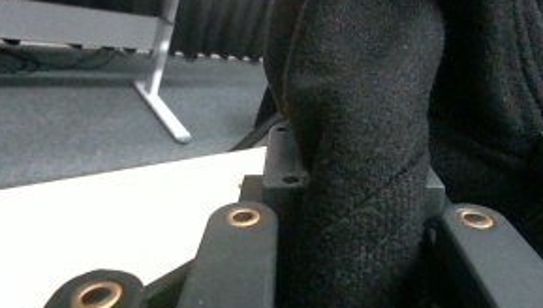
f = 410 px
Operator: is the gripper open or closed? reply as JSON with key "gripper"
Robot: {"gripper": "open"}
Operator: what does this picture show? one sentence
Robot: A dark fabric-covered object sits between the fingers of a black gripper next to a white surface, with a grey carpet and a metal table leg in the background.
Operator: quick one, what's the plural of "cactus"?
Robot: The plural of "cactus" is "cacti", though "cactuses" is also accepted.
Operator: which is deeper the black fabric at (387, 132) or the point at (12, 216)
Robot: The point at (12, 216).
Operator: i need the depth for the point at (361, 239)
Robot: 2.8 in.
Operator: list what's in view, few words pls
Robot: Gripper, dark fabric, white surface, grey carpet, metal table leg, dark curtain
